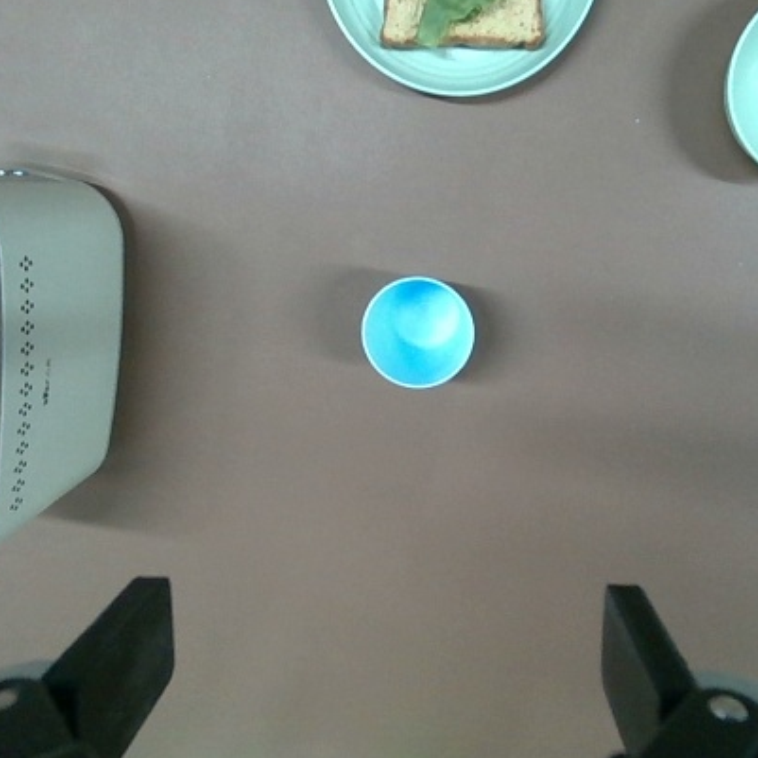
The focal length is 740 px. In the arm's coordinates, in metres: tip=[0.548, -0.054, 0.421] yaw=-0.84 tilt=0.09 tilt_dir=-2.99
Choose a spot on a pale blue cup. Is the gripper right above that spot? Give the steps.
Pale blue cup: pixel (418, 324)
Where the gripper would land: (448, 339)
Error right in the picture ≈ -0.024 m
Error up in the picture ≈ 0.011 m
Picture right, in the arm's axes = (cos(yaw), sin(yaw)) = (cos(-0.84), sin(-0.84)) = (0.667, -0.745)
Picture up, in the arm's axes = (-sin(yaw), cos(yaw)) = (0.745, 0.667)
Move = error right * picture right + error up * picture up = -0.024 * (0.667, -0.745) + 0.011 * (0.745, 0.667) = (-0.008, 0.025) m
New position = tip + move = (0.548, -0.054) + (-0.008, 0.025) = (0.540, -0.029) m
Distance to move = sqrt((-0.008)^2 + 0.025^2) = 0.026 m
Lined up (within 0.02 m)? 0.026 >= 0.02, so no
